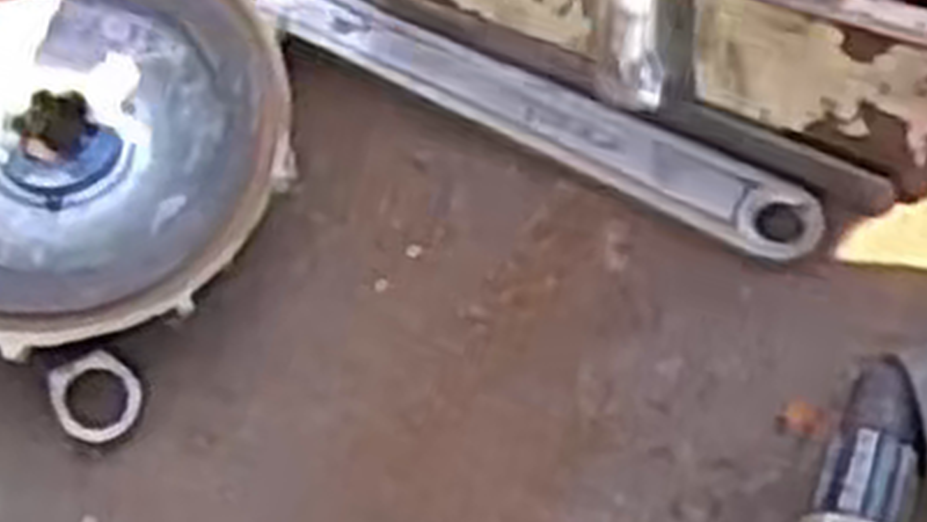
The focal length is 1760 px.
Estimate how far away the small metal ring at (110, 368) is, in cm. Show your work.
Edges: (47, 397), (145, 397)
Real size ≈ 3.0 cm
Apparent size = 145 - 47 = 98 px
Depth = focal length · real size / apparent size = 1760 · 3.0 / 98 = 53.9 cm
